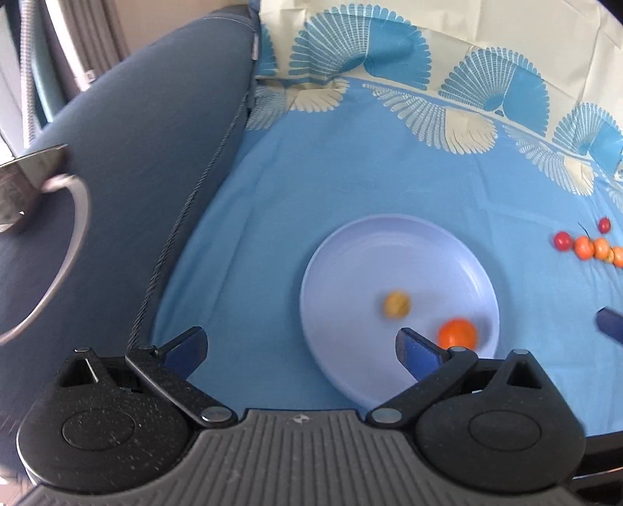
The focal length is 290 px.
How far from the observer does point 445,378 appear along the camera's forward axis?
0.237 ft

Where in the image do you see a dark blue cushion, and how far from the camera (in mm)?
[136, 155], 204 mm

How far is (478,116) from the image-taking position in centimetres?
42.6

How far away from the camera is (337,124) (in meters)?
0.389

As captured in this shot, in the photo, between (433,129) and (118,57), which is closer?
(433,129)

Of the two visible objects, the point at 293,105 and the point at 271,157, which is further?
the point at 293,105

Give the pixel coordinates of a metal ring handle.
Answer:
(80, 214)

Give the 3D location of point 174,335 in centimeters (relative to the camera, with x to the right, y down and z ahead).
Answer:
(-12.0, 6.9, 24.4)

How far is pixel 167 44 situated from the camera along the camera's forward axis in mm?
284

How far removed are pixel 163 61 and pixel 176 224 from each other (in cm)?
20.7

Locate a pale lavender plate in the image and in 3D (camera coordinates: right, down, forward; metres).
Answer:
(389, 248), at (0.087, -0.012, 0.285)

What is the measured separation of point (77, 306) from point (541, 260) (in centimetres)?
48.3

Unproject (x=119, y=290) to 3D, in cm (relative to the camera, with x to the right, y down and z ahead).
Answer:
(-14.1, 2.3, 18.9)

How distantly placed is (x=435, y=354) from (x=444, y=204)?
0.282 m

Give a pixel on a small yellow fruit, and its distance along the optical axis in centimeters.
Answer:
(396, 305), 24.8 centimeters

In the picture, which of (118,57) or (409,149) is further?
(118,57)

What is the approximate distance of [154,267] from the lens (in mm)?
237

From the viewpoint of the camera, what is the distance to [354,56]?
15.53 inches

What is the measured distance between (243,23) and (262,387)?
54.7 cm

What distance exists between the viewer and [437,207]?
1.073ft

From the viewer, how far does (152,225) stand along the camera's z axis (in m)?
0.229
